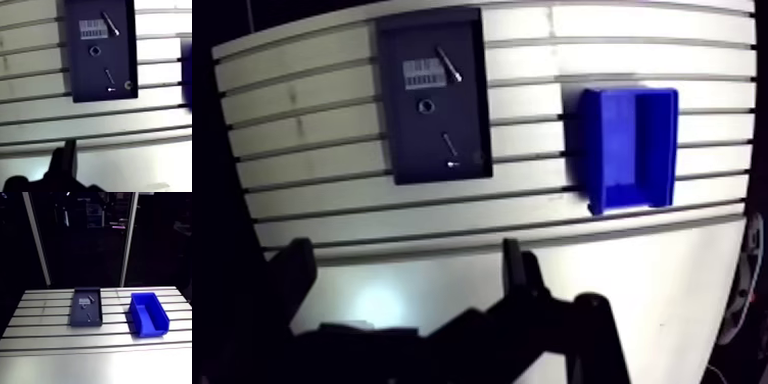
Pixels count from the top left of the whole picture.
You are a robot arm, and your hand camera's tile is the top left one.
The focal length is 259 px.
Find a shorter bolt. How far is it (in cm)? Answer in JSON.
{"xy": [109, 75], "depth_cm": 49.0}
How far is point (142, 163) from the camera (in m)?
0.569
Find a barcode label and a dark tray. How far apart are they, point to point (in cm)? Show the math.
Barcode label: pixel (93, 30), depth ≈ 46.0 cm
Dark tray: pixel (80, 73), depth ≈ 49.1 cm
Difference across the image ≈ 8.1 cm
Depth difference = 49.1 - 46.0 = 3.1 cm
Distance = √(difference across the image² + depth difference²) = √(8.1² + 3.1²) = 8.7 cm
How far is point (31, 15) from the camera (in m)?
0.452
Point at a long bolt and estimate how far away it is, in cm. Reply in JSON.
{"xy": [111, 23], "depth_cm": 44.7}
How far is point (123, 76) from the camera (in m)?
0.495
